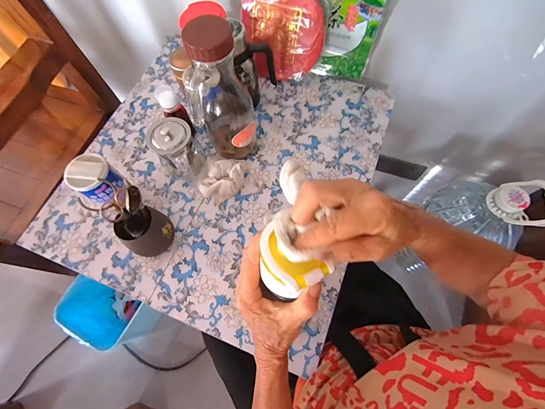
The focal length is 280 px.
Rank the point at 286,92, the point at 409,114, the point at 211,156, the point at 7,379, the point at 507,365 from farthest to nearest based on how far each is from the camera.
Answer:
the point at 7,379 → the point at 409,114 → the point at 286,92 → the point at 211,156 → the point at 507,365

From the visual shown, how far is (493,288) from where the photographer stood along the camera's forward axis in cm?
30.2

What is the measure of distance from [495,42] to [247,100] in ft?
1.730

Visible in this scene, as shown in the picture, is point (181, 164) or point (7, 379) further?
point (7, 379)

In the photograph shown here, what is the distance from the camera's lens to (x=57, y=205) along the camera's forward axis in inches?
21.81

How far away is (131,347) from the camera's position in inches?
37.86

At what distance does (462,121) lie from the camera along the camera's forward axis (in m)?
0.691

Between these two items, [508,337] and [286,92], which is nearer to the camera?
[508,337]

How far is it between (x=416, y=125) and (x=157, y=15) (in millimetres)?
727

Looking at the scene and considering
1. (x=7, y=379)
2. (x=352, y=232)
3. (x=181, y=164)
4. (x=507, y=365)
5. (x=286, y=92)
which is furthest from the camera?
(x=7, y=379)

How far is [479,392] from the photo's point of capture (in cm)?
22.2

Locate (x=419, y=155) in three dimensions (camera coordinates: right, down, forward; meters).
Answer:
(0.451, -0.152, 0.849)

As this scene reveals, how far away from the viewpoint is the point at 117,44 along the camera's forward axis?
83.3 cm

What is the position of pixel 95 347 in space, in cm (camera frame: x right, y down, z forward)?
(-47.8, 38.5, 74.9)

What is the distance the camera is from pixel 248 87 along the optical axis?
55.8 centimetres

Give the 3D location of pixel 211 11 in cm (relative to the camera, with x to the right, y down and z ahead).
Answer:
(-12.3, -39.3, 56.5)

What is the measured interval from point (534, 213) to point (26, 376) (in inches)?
60.08

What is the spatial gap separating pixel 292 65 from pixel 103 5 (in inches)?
21.60

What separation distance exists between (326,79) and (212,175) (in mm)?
356

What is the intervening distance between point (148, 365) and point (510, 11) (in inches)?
50.19

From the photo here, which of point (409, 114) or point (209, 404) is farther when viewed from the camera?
point (209, 404)

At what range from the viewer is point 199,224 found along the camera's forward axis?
524 millimetres

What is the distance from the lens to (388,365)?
0.308 m
